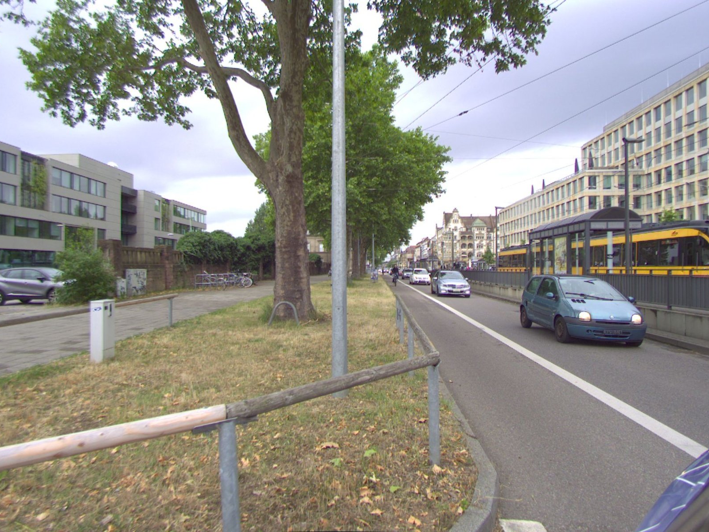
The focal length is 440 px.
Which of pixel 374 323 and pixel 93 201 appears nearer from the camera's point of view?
pixel 374 323

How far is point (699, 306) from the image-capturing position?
9.97m

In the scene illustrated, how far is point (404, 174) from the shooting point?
30.0 m

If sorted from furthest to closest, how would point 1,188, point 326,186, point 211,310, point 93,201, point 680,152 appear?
point 680,152
point 93,201
point 1,188
point 326,186
point 211,310

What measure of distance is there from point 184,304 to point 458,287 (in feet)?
47.3

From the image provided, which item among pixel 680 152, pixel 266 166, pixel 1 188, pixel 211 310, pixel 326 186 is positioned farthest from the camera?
pixel 680 152

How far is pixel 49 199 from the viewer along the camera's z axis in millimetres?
59425

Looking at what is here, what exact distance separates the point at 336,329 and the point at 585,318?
5151 millimetres

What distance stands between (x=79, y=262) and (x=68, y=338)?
8.01 meters

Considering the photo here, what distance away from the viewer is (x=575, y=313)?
9196 mm

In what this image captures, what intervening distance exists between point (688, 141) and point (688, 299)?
81.3 m

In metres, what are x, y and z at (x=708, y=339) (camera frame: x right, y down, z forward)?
(7.17, 1.43, 9.23)

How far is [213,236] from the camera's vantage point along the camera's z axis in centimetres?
3066

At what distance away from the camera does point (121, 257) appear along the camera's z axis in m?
19.0

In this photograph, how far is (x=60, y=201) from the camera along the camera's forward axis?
65760mm

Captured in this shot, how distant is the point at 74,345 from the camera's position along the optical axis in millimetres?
7975

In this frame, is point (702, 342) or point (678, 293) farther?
point (678, 293)

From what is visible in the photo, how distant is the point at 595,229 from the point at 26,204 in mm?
64961

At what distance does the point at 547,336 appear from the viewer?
10043mm

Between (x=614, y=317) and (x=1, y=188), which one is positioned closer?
(x=614, y=317)

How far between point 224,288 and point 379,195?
12.0 metres

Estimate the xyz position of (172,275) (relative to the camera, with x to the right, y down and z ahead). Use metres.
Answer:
(-9.84, 0.49, 23.35)

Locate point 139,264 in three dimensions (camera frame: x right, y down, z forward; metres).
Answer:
(-10.08, -0.09, 20.27)
